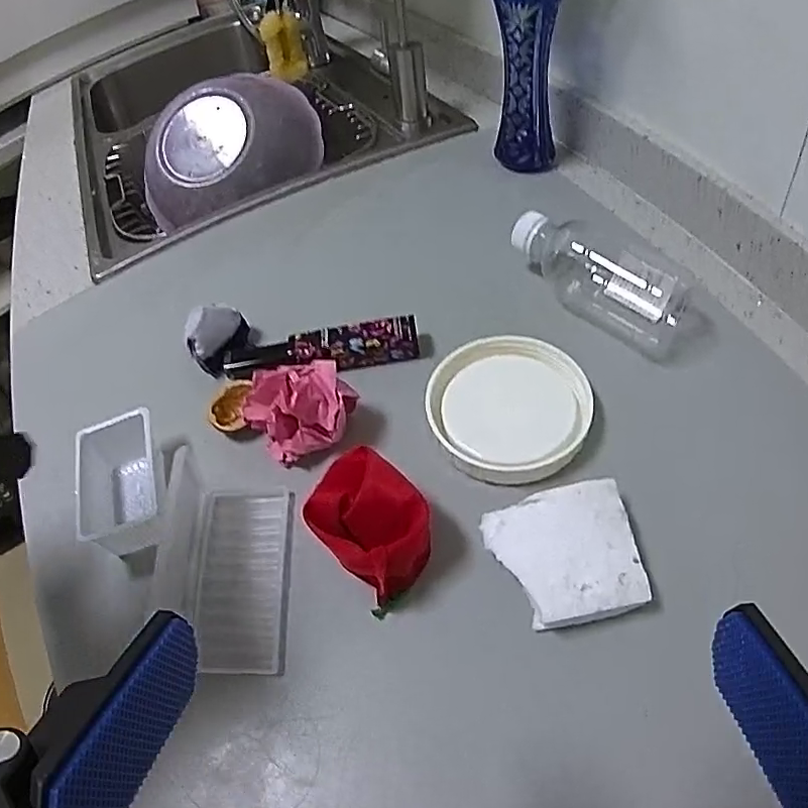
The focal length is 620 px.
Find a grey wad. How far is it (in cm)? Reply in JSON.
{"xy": [212, 331], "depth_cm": 37.7}
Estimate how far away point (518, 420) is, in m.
0.352
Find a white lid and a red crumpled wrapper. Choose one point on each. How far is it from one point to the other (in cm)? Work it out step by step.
White lid: at (509, 407), depth ~ 35.7 cm
Red crumpled wrapper: at (373, 523), depth ~ 28.4 cm
Offset in the image plane ~ 9.1 cm
Depth offset = 35.7 - 28.4 = 7.3 cm
Straight-line distance = sqrt(offset in the image plane**2 + depth offset**2) = sqrt(9.1**2 + 7.3**2) = 11.7 cm
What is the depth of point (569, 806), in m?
0.244
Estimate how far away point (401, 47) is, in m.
0.506
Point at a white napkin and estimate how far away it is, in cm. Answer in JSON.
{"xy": [568, 553], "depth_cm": 29.2}
